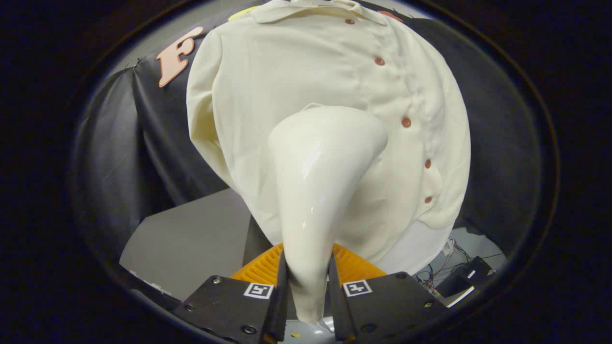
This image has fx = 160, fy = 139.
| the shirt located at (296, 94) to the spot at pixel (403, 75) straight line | 15 centimetres |
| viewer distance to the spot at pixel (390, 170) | 19 centimetres |
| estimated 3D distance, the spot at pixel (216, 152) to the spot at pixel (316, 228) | 16 centimetres |
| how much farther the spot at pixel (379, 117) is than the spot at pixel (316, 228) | 7 centimetres |
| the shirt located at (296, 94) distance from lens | 15 centimetres |
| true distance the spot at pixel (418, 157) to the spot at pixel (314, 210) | 18 centimetres |
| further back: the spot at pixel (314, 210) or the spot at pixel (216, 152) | the spot at pixel (216, 152) |
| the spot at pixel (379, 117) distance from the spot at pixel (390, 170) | 8 centimetres |
